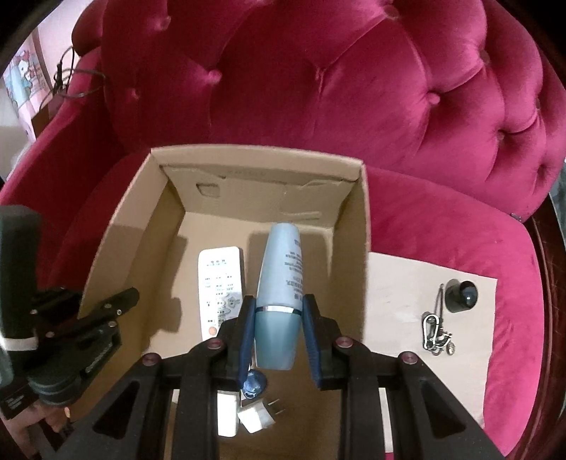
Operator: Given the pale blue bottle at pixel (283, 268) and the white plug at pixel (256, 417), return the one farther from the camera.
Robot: the white plug
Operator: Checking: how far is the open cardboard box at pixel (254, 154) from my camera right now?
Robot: 17.8 cm
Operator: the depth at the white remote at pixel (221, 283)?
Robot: 21.6 cm
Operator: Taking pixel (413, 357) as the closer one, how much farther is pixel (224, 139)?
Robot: 30.2 cm
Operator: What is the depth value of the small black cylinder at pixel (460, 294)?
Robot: 18.9 cm
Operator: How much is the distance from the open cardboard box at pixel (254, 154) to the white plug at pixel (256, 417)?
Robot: 24.3 cm
